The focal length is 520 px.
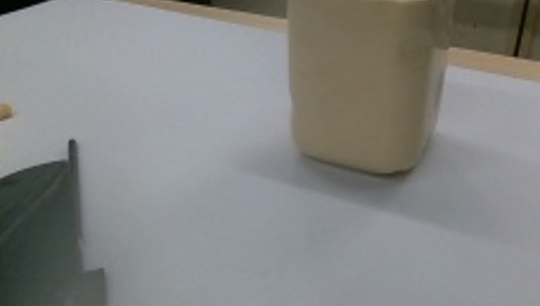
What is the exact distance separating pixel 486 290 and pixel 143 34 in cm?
44.6

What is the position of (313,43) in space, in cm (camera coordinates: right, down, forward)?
(2.4, -6.0, 28.0)

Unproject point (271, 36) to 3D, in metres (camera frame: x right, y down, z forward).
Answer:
(0.001, -0.121, 0.532)

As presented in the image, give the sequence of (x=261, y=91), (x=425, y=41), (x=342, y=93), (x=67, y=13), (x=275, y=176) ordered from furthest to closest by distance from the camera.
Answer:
(x=67, y=13), (x=261, y=91), (x=275, y=176), (x=342, y=93), (x=425, y=41)

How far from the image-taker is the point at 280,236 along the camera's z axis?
0.270 meters

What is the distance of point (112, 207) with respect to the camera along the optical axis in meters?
0.298

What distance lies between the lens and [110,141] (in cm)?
36.4

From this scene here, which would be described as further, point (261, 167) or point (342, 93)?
point (261, 167)

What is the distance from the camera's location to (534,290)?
0.230 metres

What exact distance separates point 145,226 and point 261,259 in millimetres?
70

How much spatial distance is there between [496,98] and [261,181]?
0.206 meters

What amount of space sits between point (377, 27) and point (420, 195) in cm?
10.0

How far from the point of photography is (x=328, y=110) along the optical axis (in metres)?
0.297

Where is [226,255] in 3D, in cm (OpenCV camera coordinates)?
(-2.2, 5.1, 26.0)

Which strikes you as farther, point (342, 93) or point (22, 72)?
point (22, 72)

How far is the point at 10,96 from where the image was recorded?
43.6cm

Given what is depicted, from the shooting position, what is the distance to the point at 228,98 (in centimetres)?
41.3

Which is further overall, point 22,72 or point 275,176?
point 22,72

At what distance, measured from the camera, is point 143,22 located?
590mm

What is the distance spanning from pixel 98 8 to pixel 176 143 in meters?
0.374

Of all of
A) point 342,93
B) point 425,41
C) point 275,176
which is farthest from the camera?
point 275,176

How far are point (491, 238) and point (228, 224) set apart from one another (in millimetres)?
137

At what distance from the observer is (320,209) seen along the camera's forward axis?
28.8cm
